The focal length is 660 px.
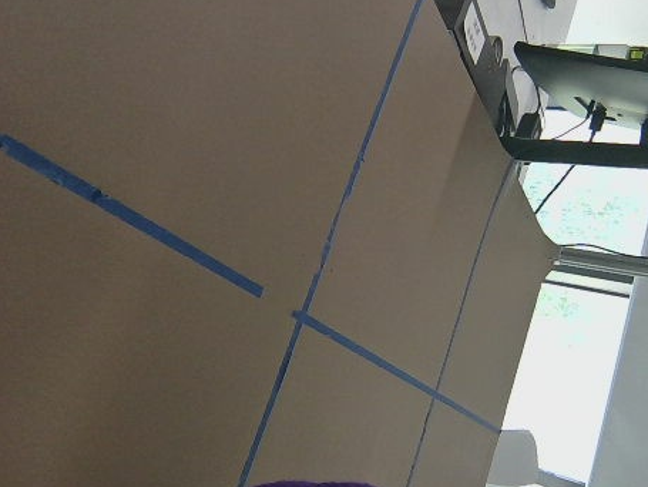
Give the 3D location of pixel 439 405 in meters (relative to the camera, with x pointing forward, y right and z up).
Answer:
(0.978, 0.173, -0.243)

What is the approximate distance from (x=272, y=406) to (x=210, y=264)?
0.18 metres

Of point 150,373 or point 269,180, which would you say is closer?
point 150,373

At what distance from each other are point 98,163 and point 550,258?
3.670ft

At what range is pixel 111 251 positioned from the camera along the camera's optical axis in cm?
44.9

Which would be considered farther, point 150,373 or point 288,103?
point 288,103

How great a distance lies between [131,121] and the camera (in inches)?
17.59

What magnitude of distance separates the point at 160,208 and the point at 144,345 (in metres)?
0.10

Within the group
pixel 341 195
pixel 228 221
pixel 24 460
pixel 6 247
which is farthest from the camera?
pixel 341 195

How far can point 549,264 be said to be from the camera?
1357 mm

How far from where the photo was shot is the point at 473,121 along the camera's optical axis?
91.0 centimetres

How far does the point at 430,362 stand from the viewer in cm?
93.0

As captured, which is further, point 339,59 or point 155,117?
point 339,59

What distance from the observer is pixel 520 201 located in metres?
1.14

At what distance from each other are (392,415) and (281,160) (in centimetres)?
42.2

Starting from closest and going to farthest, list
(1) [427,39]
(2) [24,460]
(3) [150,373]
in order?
(2) [24,460] → (3) [150,373] → (1) [427,39]

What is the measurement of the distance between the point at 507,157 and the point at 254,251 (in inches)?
24.03

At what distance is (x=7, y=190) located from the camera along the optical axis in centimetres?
38.5

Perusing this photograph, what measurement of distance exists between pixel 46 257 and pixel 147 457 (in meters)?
0.18

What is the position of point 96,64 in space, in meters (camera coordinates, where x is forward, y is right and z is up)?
(0.419, -0.139, 0.110)

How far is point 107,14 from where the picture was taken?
421mm

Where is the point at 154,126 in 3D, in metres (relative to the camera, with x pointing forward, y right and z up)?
(0.463, -0.115, 0.080)

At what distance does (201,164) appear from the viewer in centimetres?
50.4
